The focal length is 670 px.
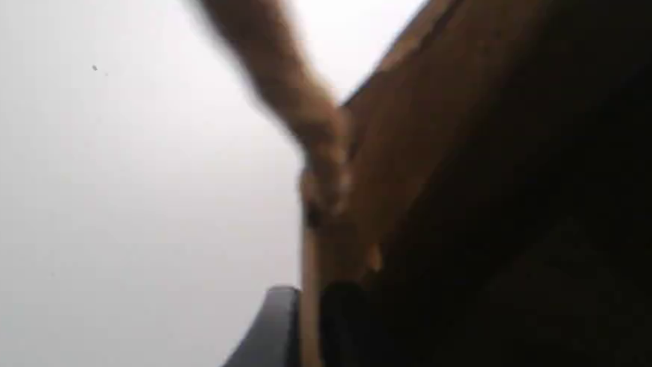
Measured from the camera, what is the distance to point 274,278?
1.083ft

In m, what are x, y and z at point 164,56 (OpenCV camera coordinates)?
(-0.077, -0.060, 0.316)

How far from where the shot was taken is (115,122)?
301mm

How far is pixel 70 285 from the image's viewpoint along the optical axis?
28.5cm

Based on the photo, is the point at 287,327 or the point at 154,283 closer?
the point at 287,327

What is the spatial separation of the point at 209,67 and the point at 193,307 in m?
0.12

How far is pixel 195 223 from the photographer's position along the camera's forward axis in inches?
12.36

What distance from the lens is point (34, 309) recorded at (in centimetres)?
27.7

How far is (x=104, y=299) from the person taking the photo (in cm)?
29.1

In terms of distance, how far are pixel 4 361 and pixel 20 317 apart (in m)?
0.02

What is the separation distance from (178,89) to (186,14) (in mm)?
38

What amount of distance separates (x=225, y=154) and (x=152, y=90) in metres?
0.05

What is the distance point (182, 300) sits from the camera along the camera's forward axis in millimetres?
307

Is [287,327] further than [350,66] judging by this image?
No

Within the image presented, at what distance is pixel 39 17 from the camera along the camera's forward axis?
29.1 centimetres

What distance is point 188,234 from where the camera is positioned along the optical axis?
312 millimetres

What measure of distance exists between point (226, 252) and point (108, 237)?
56 millimetres

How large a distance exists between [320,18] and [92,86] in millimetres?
128

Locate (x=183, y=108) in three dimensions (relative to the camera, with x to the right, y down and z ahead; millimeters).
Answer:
(-68, -36, 318)

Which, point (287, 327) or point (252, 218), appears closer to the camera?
point (287, 327)

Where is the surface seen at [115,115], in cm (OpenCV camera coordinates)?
(-9.5, -3.1, 30.2)
